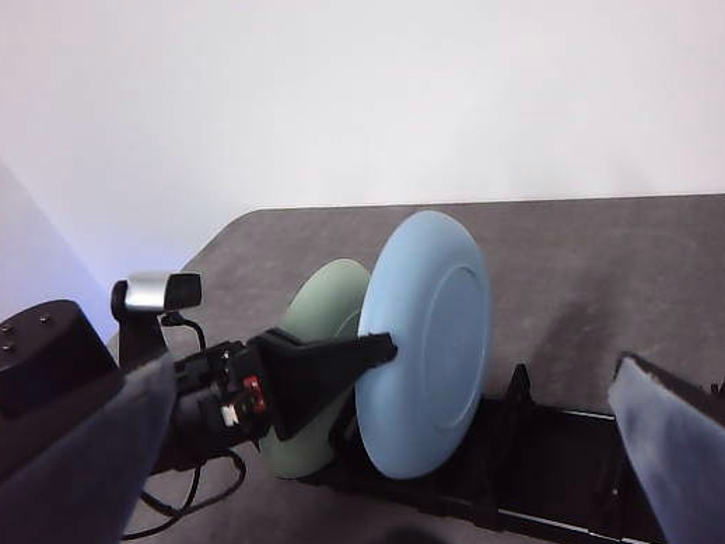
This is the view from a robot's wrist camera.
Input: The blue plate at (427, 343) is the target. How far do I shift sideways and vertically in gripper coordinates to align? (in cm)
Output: Right by 2.1 cm, then down by 14.5 cm
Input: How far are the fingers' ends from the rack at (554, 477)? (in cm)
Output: 43.8 cm
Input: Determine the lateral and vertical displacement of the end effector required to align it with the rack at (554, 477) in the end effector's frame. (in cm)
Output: Right by 13.0 cm, then down by 29.4 cm
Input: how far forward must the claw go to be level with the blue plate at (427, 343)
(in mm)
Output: 258 mm
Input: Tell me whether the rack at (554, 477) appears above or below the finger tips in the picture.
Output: Below
